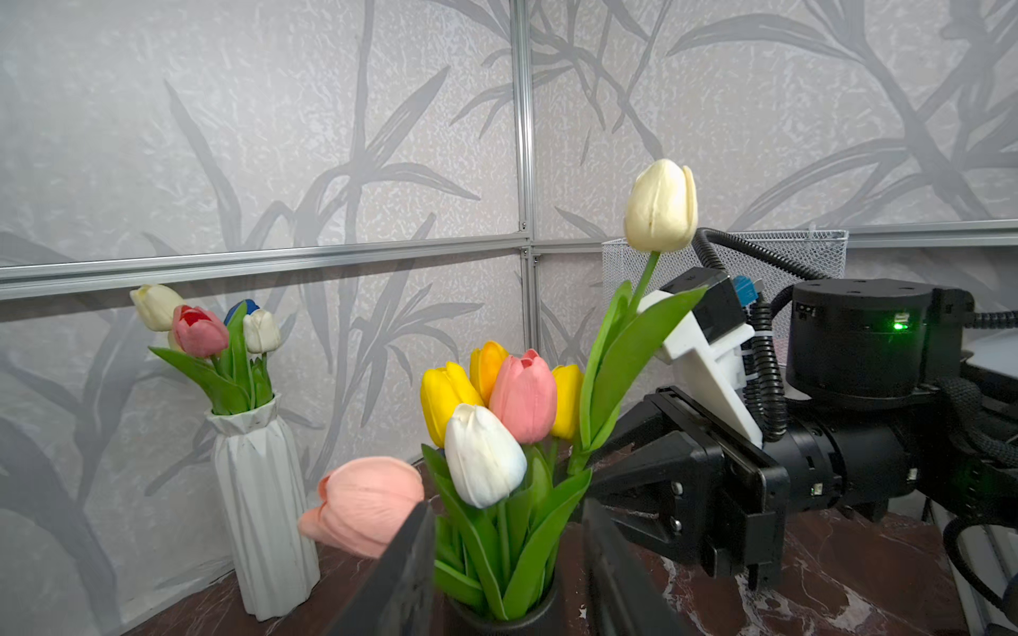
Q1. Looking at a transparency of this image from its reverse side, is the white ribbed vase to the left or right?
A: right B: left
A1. A

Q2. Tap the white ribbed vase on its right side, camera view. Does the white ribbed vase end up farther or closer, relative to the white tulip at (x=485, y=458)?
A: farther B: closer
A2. A

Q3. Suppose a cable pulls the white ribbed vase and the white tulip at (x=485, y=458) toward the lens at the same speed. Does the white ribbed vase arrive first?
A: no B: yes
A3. A

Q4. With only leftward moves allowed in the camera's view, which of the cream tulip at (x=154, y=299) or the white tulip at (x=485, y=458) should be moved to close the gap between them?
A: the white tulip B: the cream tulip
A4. A

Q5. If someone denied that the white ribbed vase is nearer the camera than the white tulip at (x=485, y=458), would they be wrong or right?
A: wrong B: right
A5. B

